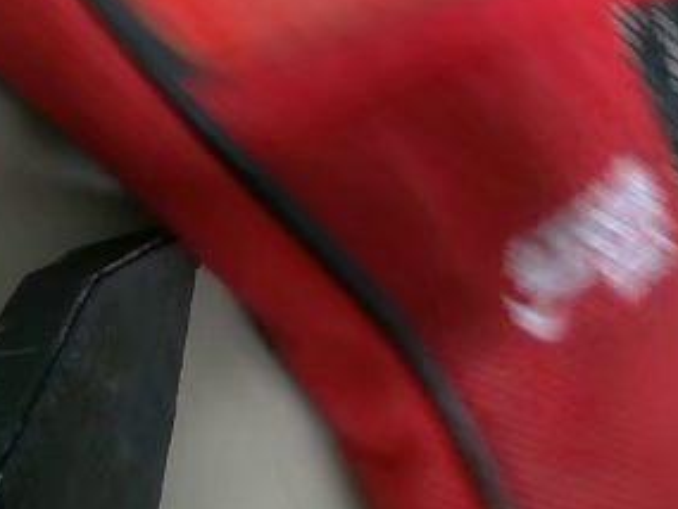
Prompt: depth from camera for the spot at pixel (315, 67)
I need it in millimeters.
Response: ~106 mm

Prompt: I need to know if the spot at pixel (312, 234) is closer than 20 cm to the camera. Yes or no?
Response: Yes

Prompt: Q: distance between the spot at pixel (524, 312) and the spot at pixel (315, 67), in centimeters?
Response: ~4.3 cm

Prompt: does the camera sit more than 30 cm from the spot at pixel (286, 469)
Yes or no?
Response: No

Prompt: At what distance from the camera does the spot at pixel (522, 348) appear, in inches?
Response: ~4.8 in

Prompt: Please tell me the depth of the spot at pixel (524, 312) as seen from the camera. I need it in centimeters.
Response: ~12.4 cm

